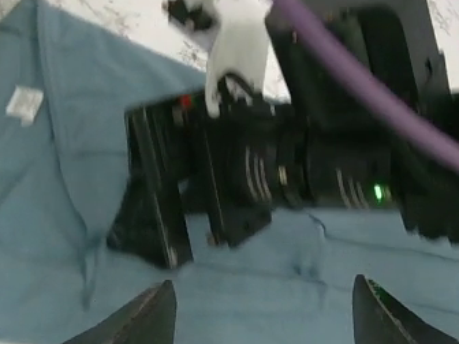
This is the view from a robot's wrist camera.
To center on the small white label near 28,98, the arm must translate left.
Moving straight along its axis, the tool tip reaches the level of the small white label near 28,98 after twenty-six centimetres.
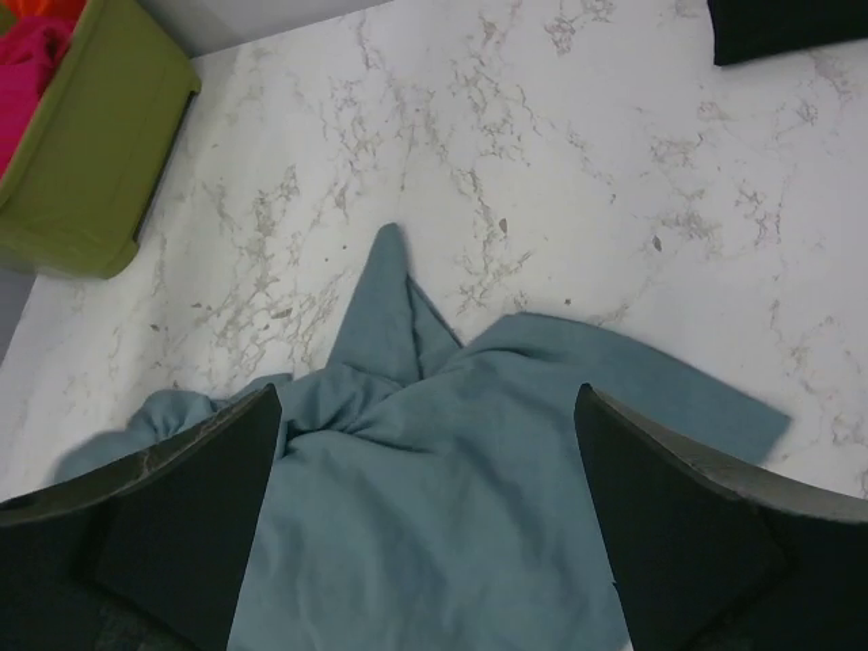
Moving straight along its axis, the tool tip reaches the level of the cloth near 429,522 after seven centimetres.
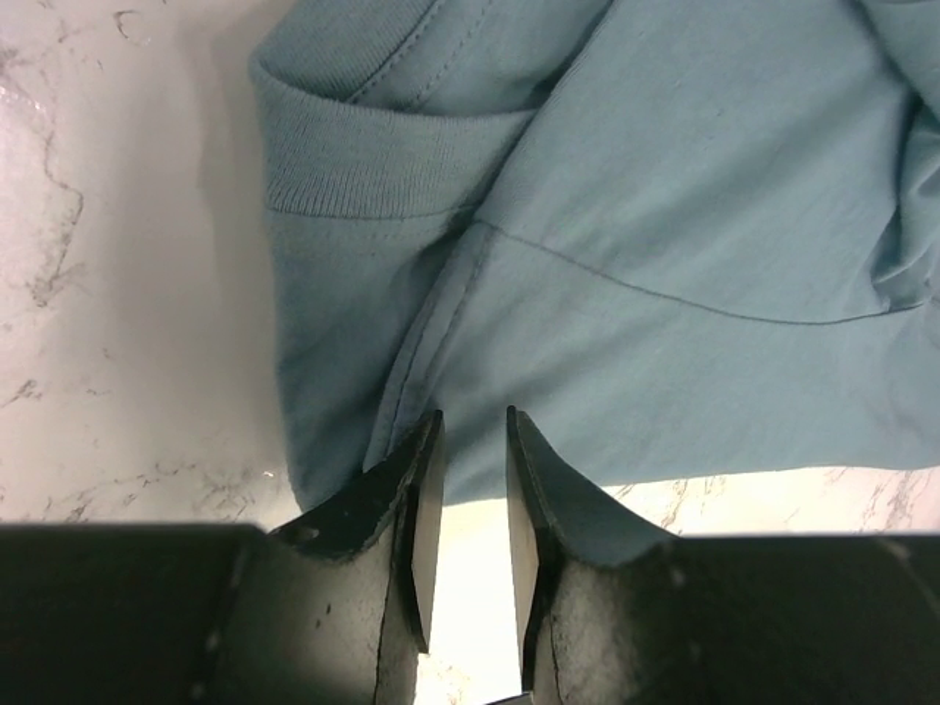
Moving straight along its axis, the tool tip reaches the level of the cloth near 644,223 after five centimetres.
